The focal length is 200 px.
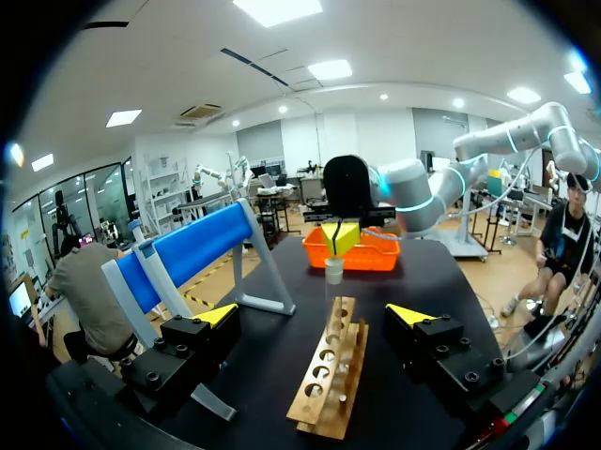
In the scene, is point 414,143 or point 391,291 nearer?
point 391,291

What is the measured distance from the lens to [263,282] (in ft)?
1.919

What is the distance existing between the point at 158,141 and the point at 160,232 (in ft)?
7.176

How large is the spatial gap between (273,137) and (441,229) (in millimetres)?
5139

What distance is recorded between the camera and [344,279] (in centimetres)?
55.6

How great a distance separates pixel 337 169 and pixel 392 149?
5191mm

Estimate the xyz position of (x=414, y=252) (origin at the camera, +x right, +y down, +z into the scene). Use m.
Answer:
(0.375, 0.065, 0.649)

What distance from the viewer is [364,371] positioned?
276 millimetres

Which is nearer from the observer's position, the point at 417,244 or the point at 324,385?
the point at 324,385

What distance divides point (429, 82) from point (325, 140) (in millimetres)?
3103

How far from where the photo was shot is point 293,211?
453.3 centimetres

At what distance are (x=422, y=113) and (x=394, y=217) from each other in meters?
5.599

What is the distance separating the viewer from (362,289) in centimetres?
50.5

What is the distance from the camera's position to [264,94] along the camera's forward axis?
10.159 ft

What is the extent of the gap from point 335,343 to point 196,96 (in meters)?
3.753

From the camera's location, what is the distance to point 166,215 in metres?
3.509

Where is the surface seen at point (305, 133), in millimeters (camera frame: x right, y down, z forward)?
(-135, -2859, 5125)

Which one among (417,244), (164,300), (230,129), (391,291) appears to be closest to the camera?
(164,300)

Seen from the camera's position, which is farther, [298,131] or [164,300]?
[298,131]

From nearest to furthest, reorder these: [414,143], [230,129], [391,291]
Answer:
[391,291] < [414,143] < [230,129]

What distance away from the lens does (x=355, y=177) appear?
0.276 meters

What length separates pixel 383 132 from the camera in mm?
4426

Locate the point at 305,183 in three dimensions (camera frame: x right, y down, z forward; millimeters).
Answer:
(-99, -1065, 4042)
